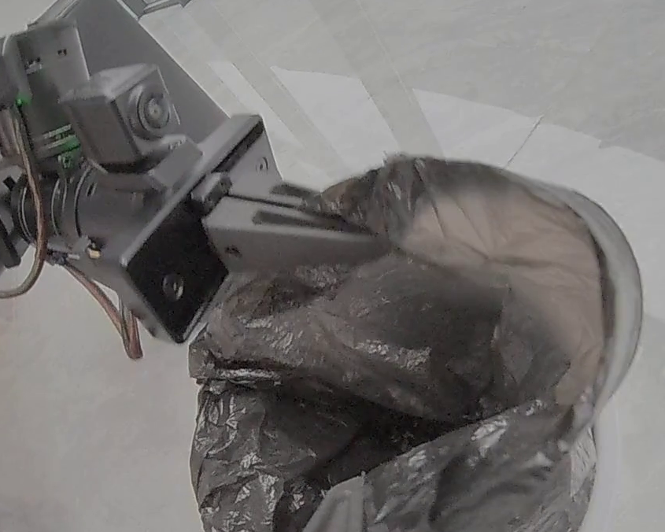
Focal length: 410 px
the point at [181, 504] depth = 513 millimetres
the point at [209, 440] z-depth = 203 millimetres
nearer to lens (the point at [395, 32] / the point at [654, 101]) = the point at [654, 101]
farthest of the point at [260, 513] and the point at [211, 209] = the point at [260, 513]
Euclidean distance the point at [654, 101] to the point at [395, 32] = 566 millimetres
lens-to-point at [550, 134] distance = 492 millimetres
